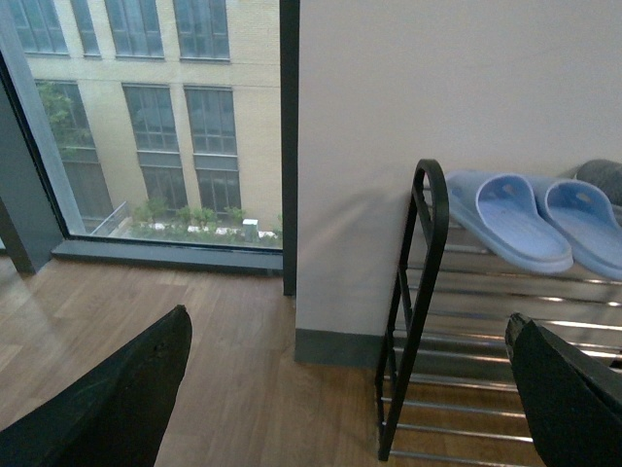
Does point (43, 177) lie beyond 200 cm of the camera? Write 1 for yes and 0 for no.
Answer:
0
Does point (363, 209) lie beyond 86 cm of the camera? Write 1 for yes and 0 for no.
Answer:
0
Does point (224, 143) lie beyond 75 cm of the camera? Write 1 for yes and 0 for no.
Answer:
1
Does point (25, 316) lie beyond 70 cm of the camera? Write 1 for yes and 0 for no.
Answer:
1
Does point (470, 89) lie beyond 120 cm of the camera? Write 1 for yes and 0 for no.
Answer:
0
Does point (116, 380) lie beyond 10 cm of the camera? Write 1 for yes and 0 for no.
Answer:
0
